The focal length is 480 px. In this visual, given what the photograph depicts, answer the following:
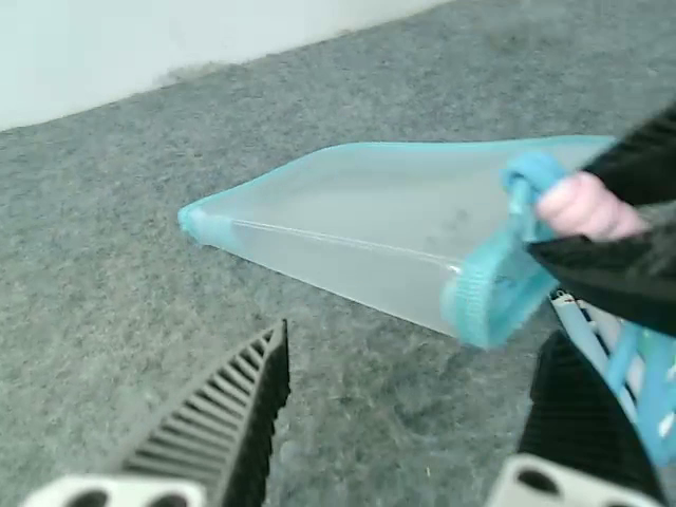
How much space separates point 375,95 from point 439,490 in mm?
246

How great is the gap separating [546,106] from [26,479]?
35.4 centimetres

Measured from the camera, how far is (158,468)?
7.7cm

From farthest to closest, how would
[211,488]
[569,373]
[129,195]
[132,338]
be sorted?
[129,195], [132,338], [569,373], [211,488]

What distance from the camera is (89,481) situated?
0.232ft

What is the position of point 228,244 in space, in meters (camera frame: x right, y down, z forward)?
(-0.060, -0.007, 0.263)

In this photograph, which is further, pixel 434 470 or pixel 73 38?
pixel 73 38

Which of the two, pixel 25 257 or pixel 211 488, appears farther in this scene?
pixel 25 257

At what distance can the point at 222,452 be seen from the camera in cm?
8.2

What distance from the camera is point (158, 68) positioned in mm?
395

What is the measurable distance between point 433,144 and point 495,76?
0.08 metres

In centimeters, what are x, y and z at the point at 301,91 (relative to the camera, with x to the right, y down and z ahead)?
(-2.5, -11.8, 34.0)

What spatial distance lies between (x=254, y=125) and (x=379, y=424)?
0.708 ft

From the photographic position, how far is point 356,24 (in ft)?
1.21

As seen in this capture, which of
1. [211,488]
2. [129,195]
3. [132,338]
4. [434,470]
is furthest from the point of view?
[129,195]

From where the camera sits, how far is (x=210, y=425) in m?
0.09

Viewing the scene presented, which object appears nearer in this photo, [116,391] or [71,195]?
[116,391]

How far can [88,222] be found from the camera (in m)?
0.31

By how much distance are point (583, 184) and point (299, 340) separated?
15.6 cm

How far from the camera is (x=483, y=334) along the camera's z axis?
161 mm

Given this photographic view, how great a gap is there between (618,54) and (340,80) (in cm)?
18.9

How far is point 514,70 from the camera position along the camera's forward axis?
326mm

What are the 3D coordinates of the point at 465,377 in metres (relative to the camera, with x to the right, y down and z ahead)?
(0.060, 0.056, 0.223)
